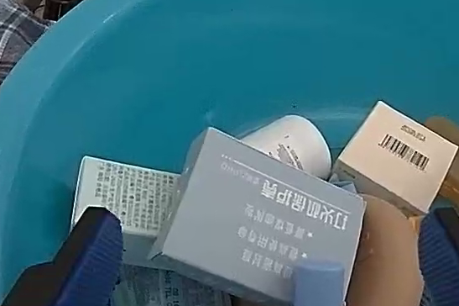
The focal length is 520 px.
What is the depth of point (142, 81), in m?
0.224
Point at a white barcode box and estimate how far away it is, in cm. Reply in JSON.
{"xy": [394, 158], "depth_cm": 24.8}
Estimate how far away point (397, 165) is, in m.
0.245
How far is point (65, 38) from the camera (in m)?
0.192
